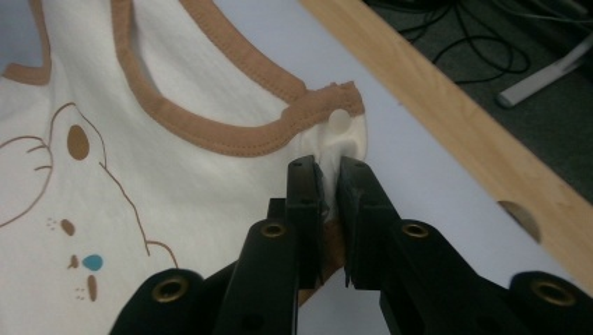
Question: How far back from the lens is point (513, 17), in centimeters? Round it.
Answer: Estimated at 146 cm.

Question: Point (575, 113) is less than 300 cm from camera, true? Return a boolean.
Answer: true

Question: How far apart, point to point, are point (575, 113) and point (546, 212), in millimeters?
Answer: The distance is about 1287 mm.

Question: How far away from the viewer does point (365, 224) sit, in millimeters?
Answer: Depth: 73 mm.

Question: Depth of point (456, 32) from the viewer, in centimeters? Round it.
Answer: Roughly 136 cm from the viewpoint.

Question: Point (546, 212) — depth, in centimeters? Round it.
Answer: Depth: 28 cm.

